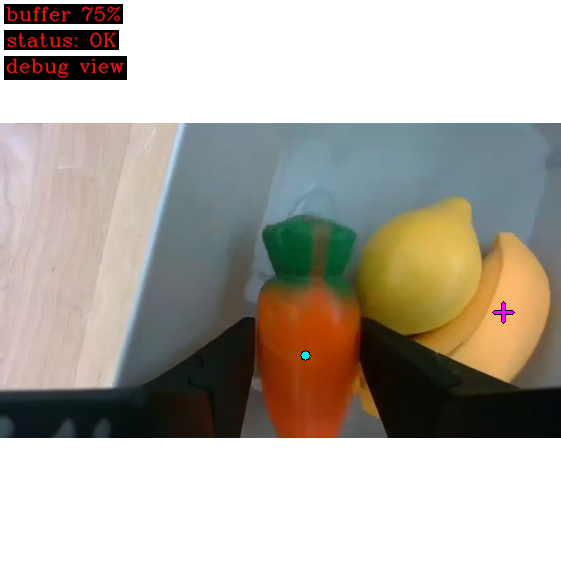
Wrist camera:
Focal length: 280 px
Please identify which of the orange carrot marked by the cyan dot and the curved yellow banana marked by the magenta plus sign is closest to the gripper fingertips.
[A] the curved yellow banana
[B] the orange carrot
B
